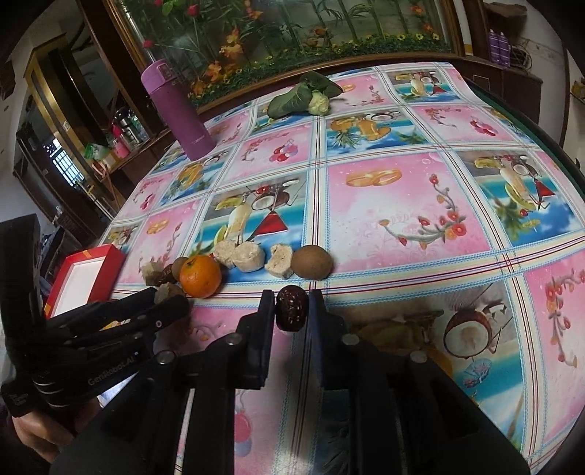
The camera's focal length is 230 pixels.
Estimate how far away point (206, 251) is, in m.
0.210
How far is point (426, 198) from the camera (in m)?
0.157
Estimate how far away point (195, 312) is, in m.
0.166
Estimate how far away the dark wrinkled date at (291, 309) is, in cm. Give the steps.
Real size ≈ 2.5 cm
Opposite edges: (290, 331), (293, 285)
Size in pixels = sqrt((293 - 290)^2 + (331 - 285)^2) = 46 px
Depth = focal length * real size / size in pixels = 230 * 2.5 / 46 = 12.5 cm
